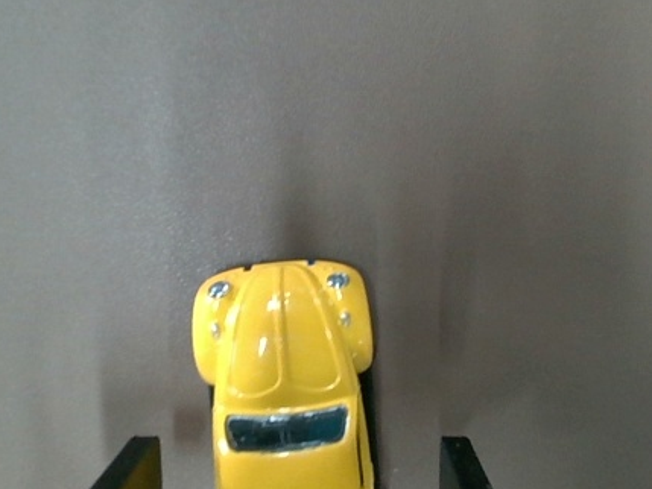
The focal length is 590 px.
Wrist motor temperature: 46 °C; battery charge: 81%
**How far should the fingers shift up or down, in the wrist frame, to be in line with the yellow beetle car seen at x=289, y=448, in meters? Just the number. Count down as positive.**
-0.014

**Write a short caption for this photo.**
Yellow toy car on a grey surface

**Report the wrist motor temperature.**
46 °C

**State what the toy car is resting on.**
The toy car is on a plain grey surface.

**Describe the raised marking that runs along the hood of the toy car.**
A ridge down the middle

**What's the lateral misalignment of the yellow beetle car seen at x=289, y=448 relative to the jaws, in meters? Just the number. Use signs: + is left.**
+0.001

